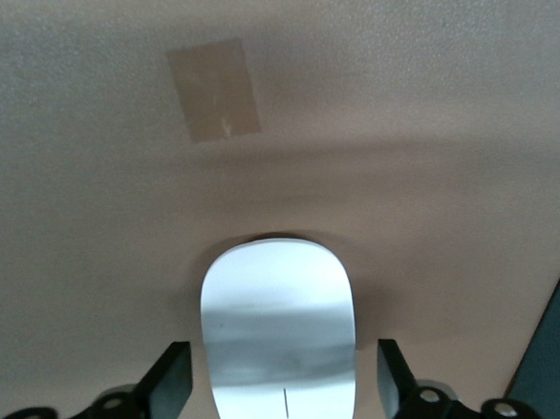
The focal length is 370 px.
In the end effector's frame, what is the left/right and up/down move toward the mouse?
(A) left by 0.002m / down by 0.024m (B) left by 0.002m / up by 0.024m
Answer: B
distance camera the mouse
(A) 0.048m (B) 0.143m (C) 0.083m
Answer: B
